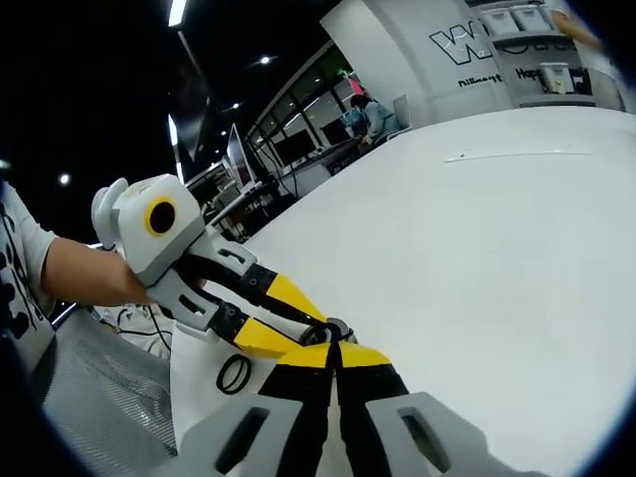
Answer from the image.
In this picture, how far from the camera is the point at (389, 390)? I'd estimate 5.9 centimetres.
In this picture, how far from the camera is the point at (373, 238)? I'd estimate 25.3 centimetres.
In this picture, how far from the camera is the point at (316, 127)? I'd estimate 350.8 centimetres.
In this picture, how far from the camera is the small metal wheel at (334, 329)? I'd estimate 13.9 centimetres.
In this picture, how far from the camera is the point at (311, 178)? I'd estimate 211.3 centimetres.
